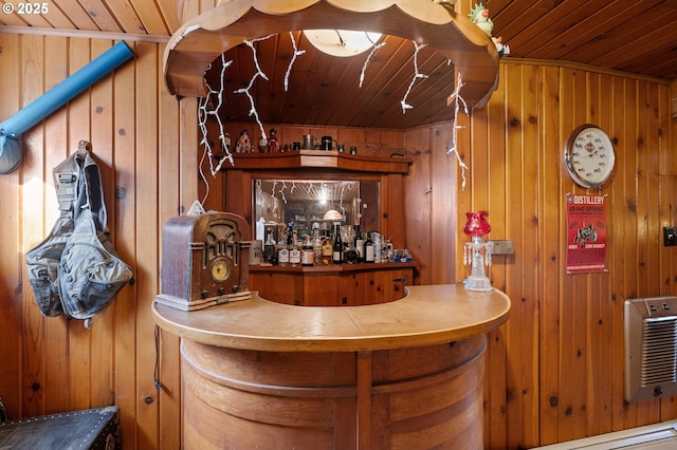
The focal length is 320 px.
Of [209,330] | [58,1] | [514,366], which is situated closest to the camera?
[209,330]

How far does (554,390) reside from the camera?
5.94ft

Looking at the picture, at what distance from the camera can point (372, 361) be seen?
95cm

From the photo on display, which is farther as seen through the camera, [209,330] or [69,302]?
[69,302]

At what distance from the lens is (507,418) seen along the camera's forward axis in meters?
1.73

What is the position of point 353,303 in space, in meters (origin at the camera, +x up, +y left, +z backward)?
(-0.64, -0.12, -2.60)

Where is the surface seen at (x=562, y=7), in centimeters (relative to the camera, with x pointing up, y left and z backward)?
(95, -98, -140)

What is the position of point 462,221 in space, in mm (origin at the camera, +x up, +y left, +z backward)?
(19, -636, -1633)

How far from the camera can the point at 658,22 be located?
1515 mm

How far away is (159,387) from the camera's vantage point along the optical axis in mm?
1587

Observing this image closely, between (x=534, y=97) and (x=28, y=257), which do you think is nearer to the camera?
(x=28, y=257)

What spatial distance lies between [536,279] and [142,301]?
2.10m

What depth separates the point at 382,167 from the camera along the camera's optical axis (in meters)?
2.86

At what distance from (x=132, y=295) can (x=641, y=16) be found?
2.76 m

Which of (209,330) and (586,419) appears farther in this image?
(586,419)

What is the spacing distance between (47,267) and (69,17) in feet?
3.75

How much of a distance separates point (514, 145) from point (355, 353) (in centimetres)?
147

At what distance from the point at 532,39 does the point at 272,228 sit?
2177 mm

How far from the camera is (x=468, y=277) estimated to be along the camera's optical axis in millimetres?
1517

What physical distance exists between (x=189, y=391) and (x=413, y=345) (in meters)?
0.80

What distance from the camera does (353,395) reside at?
933mm

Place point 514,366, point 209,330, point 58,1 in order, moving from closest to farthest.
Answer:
point 209,330, point 58,1, point 514,366

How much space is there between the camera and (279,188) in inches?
110
